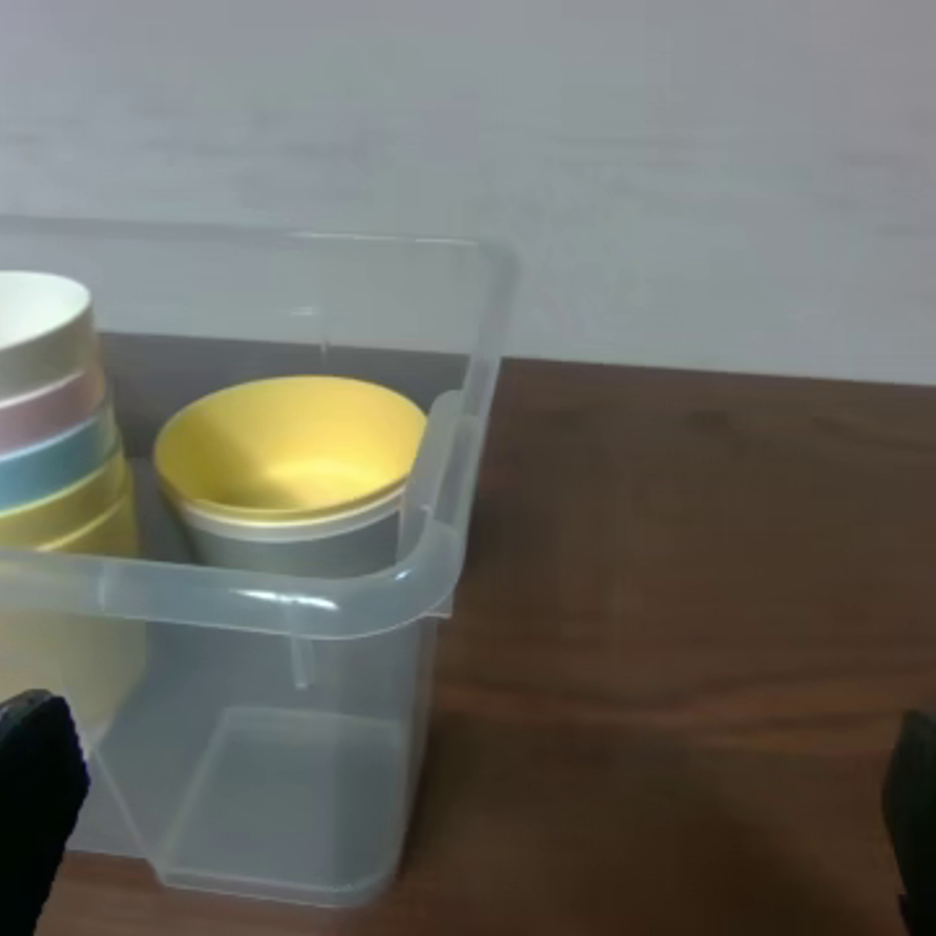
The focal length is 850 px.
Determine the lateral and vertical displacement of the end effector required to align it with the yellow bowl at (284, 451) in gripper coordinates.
Move 9.1 cm left and 9.0 cm down.
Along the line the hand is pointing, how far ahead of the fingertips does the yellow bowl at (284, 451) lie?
29.7 cm in the pointing direction.
